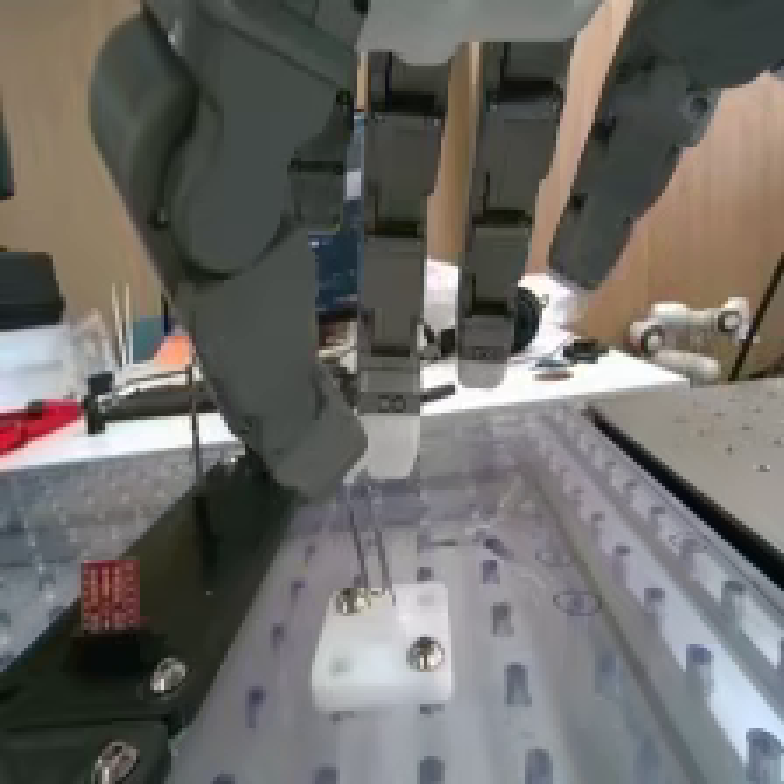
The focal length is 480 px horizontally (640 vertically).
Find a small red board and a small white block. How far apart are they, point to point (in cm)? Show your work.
Small red board: at (110, 596), depth ≈ 15.4 cm
Small white block: at (376, 680), depth ≈ 13.0 cm
Offset in the image plane ≈ 8.8 cm
Depth offset = 15.4 − 13.0 = 2.4 cm
Total distance = √(offset in the image plane² + depth offset²) = √(8.8² + 2.4²) = 9.1 cm
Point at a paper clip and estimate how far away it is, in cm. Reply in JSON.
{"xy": [369, 547], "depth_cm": 20.8}
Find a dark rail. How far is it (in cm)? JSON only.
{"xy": [183, 586], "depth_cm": 18.3}
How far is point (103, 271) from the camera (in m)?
2.711
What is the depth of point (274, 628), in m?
0.166
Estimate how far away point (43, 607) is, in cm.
20.0
